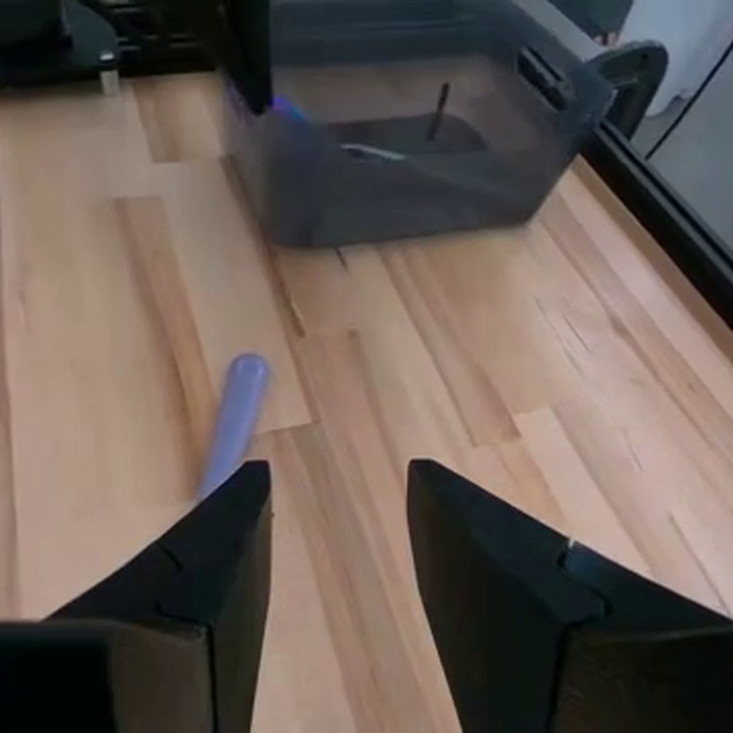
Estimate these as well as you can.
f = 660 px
gap between jaw tips and the lavender handle located at (247,369) (cm)?

Approx. 21.3cm.

